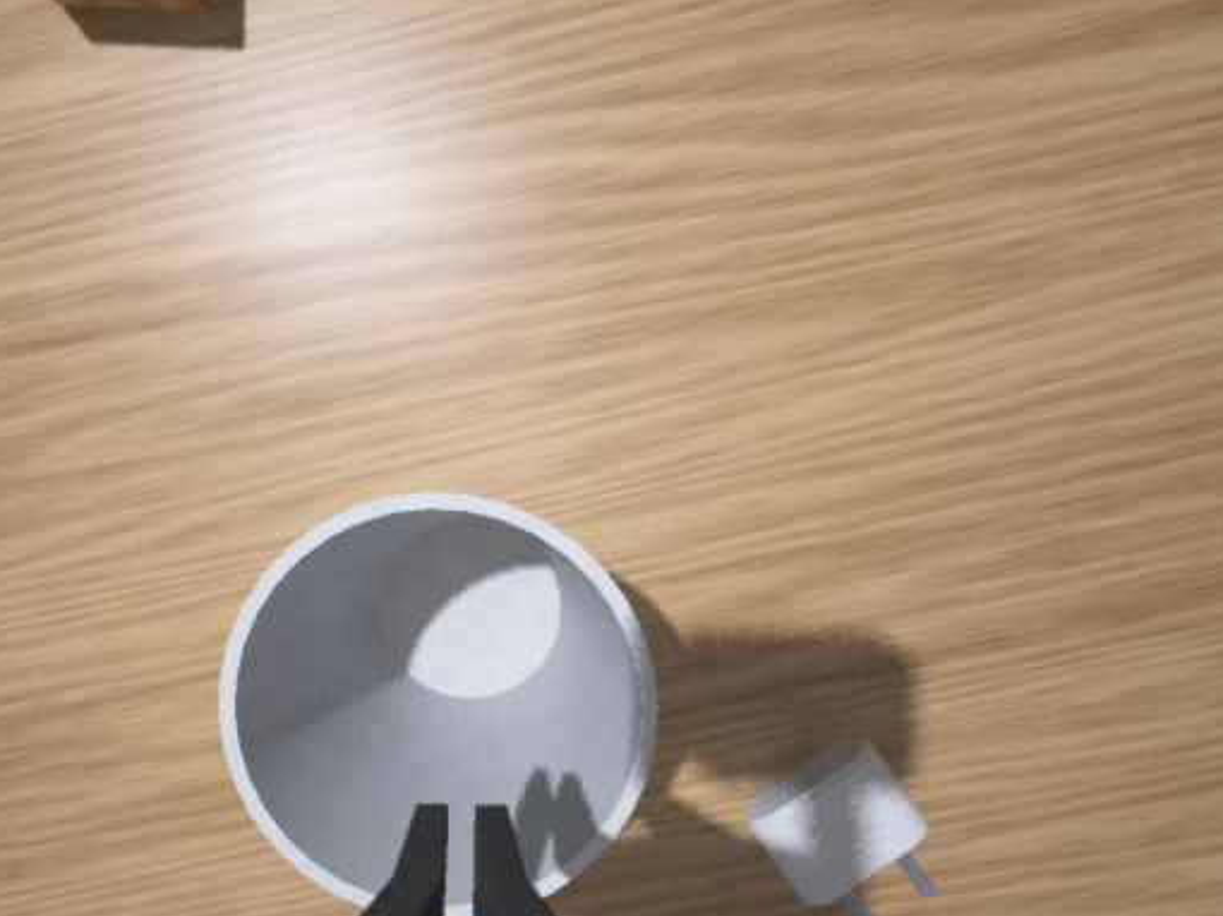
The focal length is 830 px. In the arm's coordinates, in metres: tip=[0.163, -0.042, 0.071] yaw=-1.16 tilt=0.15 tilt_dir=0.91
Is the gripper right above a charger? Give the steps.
Charger: pixel (840, 826)
Where the gripper would land: (494, 636)
Gap right in the picture ~ 0.094 m
Gap up in the picture ~ -0.043 m
Picture right, in the arm's axes = (cos(yaw), sin(yaw)) = (cos(-1.16), sin(-1.16)) = (0.399, -0.917)
Picture up, in the arm's axes = (-sin(yaw), cos(yaw)) = (0.917, 0.399)
Move = gap right * picture right + gap up * picture up = 0.094 * (0.399, -0.917) + (-0.043) * (0.917, 0.399) = (-0.002, -0.103) m
Target = tip + move = (0.163, -0.042) + (-0.002, -0.103) = (0.161, -0.145) m
Distance to move = sqrt((-0.002)**2 + (-0.103)**2) = 0.103 m
Lined up (within 0.02 m)? 0.103 >= 0.02, so no
